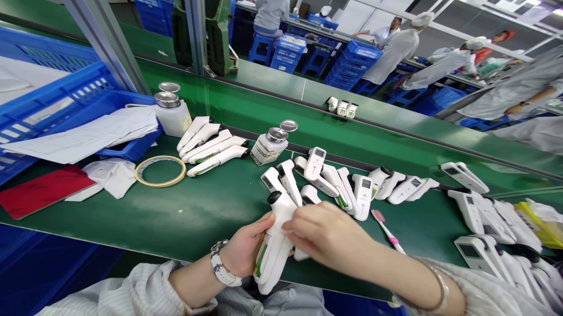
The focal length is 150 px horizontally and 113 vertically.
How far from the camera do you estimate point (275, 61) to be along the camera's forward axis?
217.9cm

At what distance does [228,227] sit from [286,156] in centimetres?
25.5

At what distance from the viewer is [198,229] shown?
0.234 m

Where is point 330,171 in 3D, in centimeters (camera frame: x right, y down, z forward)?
(11.9, 4.4, 39.1)

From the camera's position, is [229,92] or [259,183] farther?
[229,92]

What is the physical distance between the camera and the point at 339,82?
98.83 inches

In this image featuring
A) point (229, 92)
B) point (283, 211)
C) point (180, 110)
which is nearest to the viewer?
point (283, 211)

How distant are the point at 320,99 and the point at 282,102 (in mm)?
216

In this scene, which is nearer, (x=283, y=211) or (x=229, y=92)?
(x=283, y=211)

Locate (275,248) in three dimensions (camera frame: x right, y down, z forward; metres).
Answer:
(-0.008, 0.163, 0.197)

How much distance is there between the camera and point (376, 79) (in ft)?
8.587

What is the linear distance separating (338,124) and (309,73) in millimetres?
2900

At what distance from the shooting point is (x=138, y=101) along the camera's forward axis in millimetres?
311

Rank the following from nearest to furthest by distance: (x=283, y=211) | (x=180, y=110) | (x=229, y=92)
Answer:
1. (x=283, y=211)
2. (x=180, y=110)
3. (x=229, y=92)

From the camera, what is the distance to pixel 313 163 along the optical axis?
361mm

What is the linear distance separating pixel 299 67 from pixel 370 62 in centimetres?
125.5

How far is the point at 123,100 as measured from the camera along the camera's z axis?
298mm

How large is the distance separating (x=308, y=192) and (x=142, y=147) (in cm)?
36.7

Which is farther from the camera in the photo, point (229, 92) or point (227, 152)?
point (229, 92)

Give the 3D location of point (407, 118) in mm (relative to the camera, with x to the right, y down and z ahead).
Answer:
(901, -375, 1232)

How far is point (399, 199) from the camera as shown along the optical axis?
0.435m

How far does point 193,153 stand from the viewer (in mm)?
288

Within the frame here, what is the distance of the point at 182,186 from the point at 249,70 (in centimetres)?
83.1
